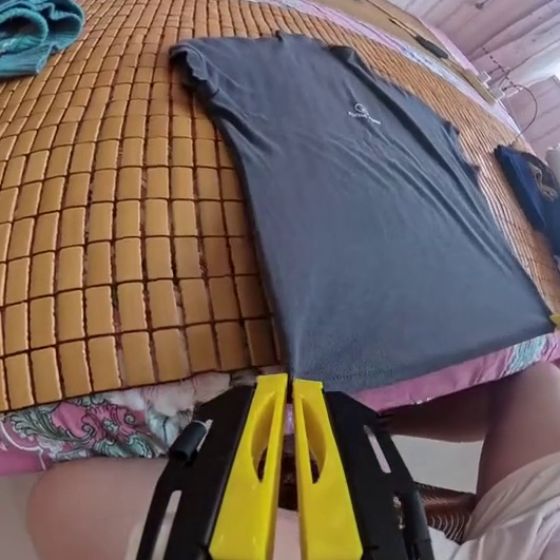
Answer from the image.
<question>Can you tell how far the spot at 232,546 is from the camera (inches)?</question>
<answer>about 2 in</answer>
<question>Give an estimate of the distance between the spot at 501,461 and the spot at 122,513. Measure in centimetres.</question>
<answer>about 51 cm</answer>
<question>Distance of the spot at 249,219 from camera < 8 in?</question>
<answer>no</answer>
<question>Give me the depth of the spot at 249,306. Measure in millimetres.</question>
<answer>about 251 mm</answer>
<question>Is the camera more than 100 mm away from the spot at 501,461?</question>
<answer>yes</answer>
